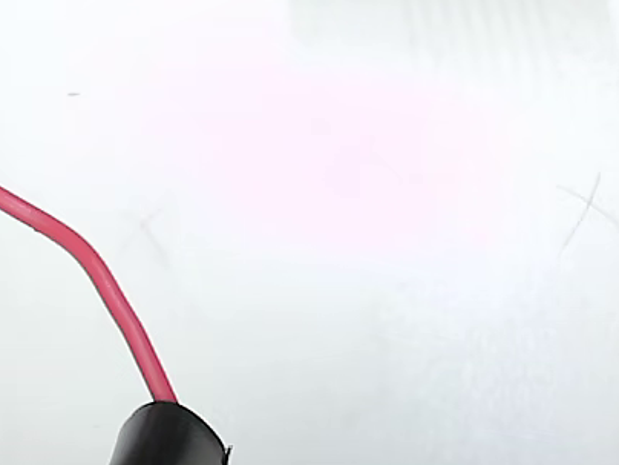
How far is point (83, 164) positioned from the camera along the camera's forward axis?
0.26 metres

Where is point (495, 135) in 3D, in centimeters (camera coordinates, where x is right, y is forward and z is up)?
(4.8, 26.8, 2.5)

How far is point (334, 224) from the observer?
257 mm

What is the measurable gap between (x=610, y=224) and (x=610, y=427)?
5.3cm

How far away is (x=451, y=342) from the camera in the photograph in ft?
0.81

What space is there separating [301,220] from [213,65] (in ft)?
0.16

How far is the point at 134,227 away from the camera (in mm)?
255

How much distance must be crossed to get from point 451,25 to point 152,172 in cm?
9.0

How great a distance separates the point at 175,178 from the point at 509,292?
8.6 centimetres

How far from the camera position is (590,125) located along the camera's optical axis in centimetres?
27.0

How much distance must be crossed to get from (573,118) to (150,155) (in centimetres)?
11.0

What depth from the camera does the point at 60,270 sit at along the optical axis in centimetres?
24.9

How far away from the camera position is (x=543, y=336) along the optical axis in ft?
0.81

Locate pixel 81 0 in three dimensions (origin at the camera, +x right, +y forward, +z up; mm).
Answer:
(-63, 283, 64)

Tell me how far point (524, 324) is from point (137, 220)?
9.7 cm

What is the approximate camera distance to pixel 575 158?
0.872 feet

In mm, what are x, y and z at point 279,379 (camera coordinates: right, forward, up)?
(-7, 241, -34)

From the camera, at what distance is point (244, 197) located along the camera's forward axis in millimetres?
260
